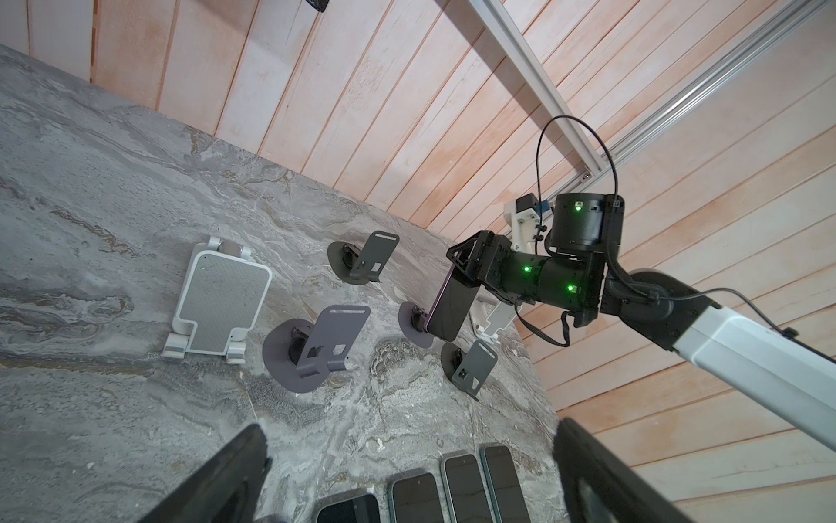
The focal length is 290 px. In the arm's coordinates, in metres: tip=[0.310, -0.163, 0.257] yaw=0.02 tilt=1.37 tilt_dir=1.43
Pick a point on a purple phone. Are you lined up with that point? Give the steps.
Purple phone: at (452, 307)
Spot straight below the gripper: below the picture
Offset right in the picture ≈ 0.217 m
Offset up in the picture ≈ 0.281 m
Picture right, in the arm's axes = (cos(yaw), sin(yaw)) = (cos(0.02), sin(0.02)) = (1.000, 0.020)
Picture up, in the arm's axes = (-sin(yaw), cos(yaw)) = (-0.020, 1.000)
Move = offset right × picture right + offset up × picture up = 0.217 × (1.000, 0.020) + 0.281 × (-0.020, 1.000) = (0.211, 0.285) m
Target = tip + move = (0.310, -0.163) + (0.211, 0.285) = (0.521, 0.122) m
Distance to move = √(0.211² + 0.285²) = 0.355 m
Lined up (within 0.02 m)? 0.355 ≥ 0.02, so no
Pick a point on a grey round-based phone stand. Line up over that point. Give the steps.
Grey round-based phone stand: at (409, 330)
Spot straight below the gripper: below the picture
Offset right in the picture ≈ 0.195 m
Offset up in the picture ≈ 0.277 m
Picture right, in the arm's axes = (cos(yaw), sin(yaw)) = (cos(0.02), sin(0.02)) = (1.000, 0.020)
Picture up, in the arm's axes = (-sin(yaw), cos(yaw)) = (-0.020, 1.000)
Move = offset right × picture right + offset up × picture up = 0.195 × (1.000, 0.020) + 0.277 × (-0.020, 1.000) = (0.189, 0.281) m
Target = tip + move = (0.310, -0.163) + (0.189, 0.281) = (0.499, 0.118) m
Distance to move = √(0.189² + 0.281²) = 0.339 m
Already lined up (within 0.02 m)? 0.339 ≥ 0.02, so no
